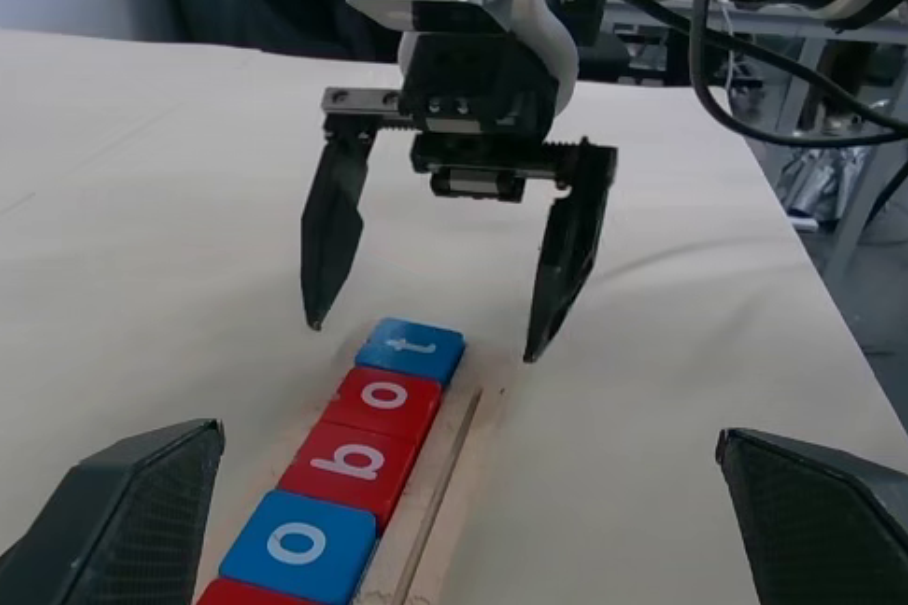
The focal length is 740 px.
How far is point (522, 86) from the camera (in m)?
0.23
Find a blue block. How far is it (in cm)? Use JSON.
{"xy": [301, 548], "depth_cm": 16.4}
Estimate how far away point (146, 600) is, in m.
0.07
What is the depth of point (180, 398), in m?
0.24
